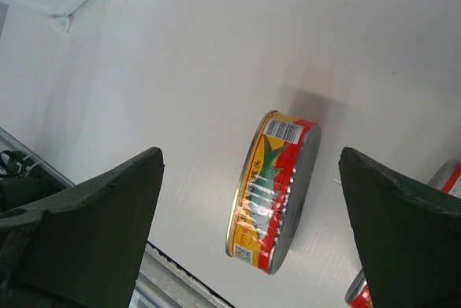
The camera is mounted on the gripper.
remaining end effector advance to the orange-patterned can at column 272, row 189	32mm
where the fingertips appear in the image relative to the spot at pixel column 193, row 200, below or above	Above
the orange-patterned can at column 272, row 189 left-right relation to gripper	Right
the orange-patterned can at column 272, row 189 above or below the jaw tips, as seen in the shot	Below
